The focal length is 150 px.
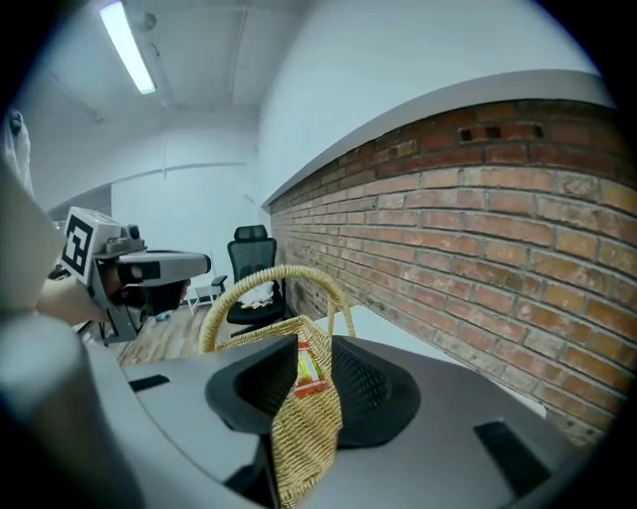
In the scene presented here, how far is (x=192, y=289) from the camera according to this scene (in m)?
1.918

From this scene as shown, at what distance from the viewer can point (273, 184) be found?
1.284 metres

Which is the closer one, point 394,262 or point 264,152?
point 394,262

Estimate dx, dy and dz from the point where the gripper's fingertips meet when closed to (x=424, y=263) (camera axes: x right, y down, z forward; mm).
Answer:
(346, -54, 305)

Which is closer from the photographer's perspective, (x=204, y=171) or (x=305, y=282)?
(x=305, y=282)

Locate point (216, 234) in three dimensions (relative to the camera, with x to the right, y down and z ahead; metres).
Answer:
(-1.480, -0.448, 1.975)

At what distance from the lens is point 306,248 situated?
1.185 meters

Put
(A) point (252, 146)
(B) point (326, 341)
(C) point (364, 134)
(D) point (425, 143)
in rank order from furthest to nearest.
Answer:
(A) point (252, 146) > (C) point (364, 134) > (D) point (425, 143) > (B) point (326, 341)

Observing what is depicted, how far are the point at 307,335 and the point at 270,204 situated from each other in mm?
2229

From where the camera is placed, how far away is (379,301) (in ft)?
1.954

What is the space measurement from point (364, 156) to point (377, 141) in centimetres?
8.3

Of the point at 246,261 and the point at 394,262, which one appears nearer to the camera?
the point at 394,262

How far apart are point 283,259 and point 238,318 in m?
0.896

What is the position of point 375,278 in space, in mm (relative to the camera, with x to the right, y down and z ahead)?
(249, 62, 602)

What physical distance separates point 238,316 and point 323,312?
72.0 centimetres

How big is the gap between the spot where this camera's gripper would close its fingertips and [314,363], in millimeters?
120

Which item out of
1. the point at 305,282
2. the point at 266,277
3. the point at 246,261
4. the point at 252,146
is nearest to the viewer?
the point at 266,277

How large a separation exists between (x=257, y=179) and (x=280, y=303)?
1.930m

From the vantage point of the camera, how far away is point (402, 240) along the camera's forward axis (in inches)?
18.53

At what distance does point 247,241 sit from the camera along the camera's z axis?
58.78 inches

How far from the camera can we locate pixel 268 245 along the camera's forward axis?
1.538 metres

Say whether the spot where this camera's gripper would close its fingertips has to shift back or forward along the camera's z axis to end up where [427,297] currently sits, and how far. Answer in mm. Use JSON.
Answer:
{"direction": "forward", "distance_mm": 305}

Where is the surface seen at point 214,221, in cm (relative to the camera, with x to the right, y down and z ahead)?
(-149.7, -63.5, 192.6)

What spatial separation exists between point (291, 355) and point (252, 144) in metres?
2.814

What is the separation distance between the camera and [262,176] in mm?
1727

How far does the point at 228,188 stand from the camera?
6.268 ft

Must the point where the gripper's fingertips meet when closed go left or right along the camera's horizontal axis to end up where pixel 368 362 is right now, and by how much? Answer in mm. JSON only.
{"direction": "right", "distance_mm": 34}
